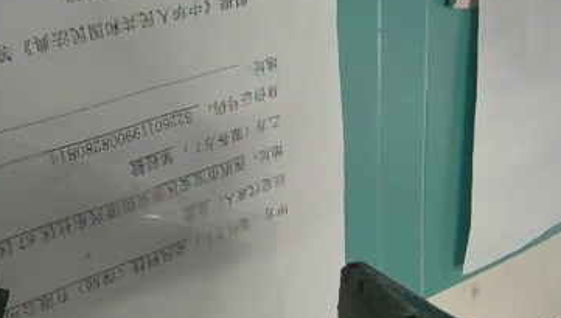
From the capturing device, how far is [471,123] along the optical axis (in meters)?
0.243

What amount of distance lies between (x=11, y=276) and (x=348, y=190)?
0.107 meters

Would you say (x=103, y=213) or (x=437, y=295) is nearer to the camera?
(x=103, y=213)

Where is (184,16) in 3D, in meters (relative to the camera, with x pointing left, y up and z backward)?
(0.023, 0.034, -0.160)

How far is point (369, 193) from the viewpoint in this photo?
220 millimetres

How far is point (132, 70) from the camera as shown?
15.4 cm

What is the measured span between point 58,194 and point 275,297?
0.268ft

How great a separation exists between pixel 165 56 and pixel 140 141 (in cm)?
2.1

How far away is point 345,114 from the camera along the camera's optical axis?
0.203m

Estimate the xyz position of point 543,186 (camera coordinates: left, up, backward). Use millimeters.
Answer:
(-104, -12, -287)

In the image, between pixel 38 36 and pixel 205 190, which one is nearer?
pixel 38 36

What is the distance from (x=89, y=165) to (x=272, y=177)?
0.057 meters

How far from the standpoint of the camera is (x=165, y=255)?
17.4 centimetres

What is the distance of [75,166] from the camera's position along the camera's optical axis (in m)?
0.151

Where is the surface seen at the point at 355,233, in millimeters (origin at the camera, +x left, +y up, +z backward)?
(-23, -24, -220)

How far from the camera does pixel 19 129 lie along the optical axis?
14.0cm

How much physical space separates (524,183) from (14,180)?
204mm

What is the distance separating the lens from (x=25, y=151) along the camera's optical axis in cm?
14.2

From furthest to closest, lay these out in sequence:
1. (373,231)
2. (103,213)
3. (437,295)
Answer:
(437,295), (373,231), (103,213)

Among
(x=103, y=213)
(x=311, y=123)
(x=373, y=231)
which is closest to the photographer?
(x=103, y=213)

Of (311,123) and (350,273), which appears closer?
(350,273)

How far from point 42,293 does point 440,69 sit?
0.142 m

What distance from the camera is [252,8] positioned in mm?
171
